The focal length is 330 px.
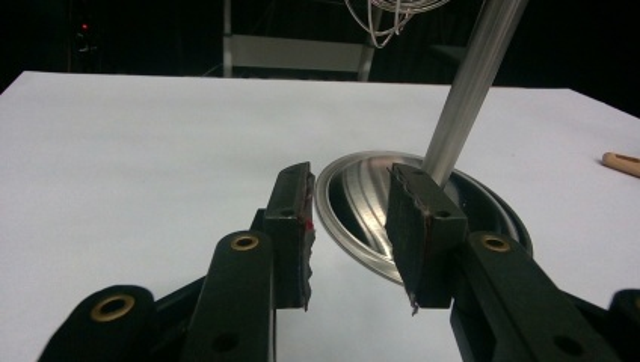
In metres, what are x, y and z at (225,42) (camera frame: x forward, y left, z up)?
(1.459, 0.422, 0.619)

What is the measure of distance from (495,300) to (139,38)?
1.82 meters

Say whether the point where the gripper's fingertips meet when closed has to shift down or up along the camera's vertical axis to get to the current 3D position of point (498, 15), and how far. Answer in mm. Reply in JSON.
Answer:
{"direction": "up", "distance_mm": 87}

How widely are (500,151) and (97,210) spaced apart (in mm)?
348

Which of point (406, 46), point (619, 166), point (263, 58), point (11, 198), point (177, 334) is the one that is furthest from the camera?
point (406, 46)

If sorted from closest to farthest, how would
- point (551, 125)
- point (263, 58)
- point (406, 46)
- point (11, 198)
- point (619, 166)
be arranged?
point (11, 198), point (619, 166), point (551, 125), point (263, 58), point (406, 46)

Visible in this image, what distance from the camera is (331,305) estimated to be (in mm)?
157

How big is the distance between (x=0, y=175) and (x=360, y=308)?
223 millimetres

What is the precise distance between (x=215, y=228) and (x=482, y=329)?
0.500 feet

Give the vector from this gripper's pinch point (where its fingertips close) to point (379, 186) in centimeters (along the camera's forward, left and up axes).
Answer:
(12.4, -3.3, 0.4)

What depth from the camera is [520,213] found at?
0.807ft

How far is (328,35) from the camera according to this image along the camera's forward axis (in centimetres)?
177.3

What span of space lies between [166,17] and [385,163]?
1.53 metres

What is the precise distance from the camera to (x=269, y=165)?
249 mm

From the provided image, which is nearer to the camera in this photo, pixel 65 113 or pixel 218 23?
pixel 65 113

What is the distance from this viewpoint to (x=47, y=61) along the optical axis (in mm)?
1138

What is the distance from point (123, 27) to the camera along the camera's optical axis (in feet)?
4.94

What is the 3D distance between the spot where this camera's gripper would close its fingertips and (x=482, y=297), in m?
0.06

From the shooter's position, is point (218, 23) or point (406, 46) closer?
point (218, 23)

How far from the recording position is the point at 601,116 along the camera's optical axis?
494 mm

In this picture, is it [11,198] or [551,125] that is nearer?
[11,198]

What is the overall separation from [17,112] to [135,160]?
0.388 ft

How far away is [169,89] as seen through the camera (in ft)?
1.10

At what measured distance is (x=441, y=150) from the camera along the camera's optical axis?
0.19 meters

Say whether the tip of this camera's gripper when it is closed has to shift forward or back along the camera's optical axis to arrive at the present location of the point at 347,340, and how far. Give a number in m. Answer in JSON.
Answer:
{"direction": "forward", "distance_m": 0.031}

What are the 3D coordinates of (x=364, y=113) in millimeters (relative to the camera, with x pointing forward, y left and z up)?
(360, -49, 74)

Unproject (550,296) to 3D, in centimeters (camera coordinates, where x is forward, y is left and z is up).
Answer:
(5.5, -3.9, -2.0)
